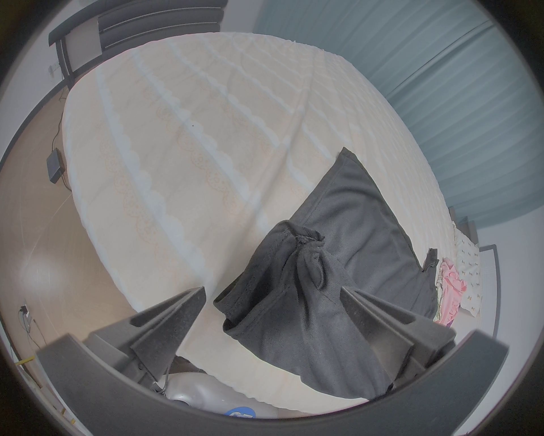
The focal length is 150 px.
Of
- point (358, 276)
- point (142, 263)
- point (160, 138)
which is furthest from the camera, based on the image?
point (358, 276)

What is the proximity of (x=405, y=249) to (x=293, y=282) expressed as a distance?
0.881ft

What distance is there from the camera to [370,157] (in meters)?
0.267

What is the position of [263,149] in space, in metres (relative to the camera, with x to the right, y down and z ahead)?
(-0.009, -0.082, 0.166)

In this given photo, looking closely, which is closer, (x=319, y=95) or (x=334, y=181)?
(x=334, y=181)

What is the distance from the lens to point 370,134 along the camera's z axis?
0.999 ft

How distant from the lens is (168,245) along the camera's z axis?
0.351ft

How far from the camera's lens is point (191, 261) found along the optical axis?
0.111m

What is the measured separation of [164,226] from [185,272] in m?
0.043

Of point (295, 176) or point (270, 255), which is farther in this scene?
point (295, 176)

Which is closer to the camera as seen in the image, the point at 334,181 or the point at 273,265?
the point at 273,265

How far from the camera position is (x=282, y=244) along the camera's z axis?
0.450ft

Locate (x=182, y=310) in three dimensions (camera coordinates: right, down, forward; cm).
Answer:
(-4.7, 4.9, 6.3)

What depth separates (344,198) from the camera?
18.2 cm

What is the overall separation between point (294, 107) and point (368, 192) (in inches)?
7.36

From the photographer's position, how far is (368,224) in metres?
0.190

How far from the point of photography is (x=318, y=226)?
160 mm

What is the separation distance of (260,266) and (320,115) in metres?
0.283

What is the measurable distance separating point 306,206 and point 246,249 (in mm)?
83

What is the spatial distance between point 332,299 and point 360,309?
7.6 centimetres

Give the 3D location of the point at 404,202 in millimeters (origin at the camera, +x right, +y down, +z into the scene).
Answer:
(338, -41, 293)

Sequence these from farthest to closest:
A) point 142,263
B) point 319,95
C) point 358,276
point 319,95 → point 358,276 → point 142,263

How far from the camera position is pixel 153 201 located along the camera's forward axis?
10.9 centimetres
